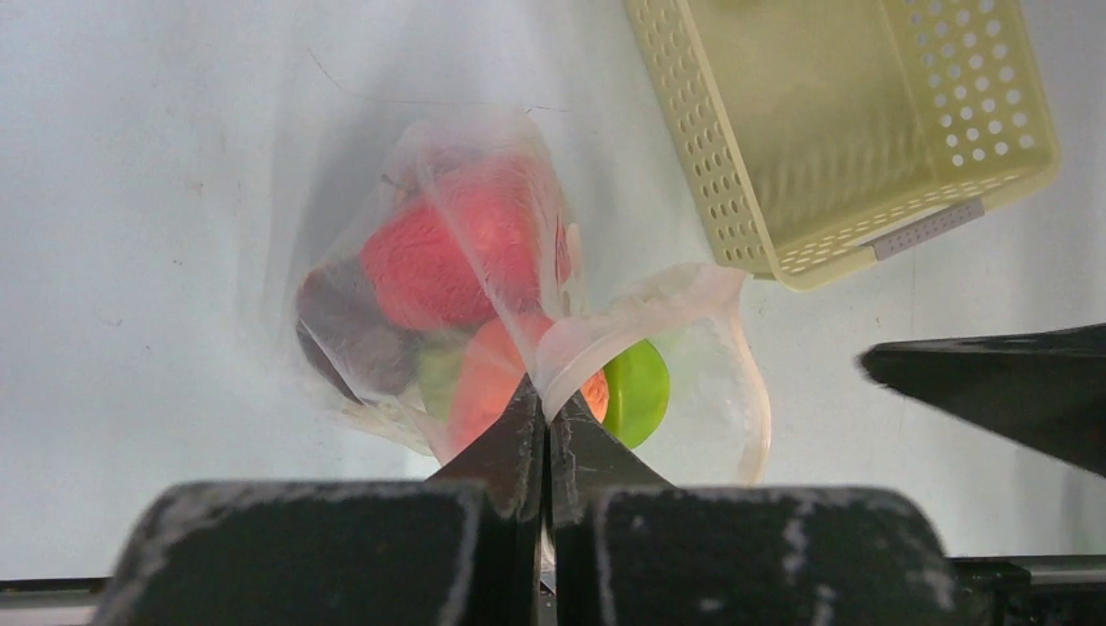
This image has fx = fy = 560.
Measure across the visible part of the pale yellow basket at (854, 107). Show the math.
Real size ≈ 22.0 cm
Edges: (681, 158), (1026, 35)
Apparent size = √((1026 − 681)² + (158 − 35)²) = 366 px
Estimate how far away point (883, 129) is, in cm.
41.6
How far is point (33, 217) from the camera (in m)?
0.319
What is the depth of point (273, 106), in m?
0.340
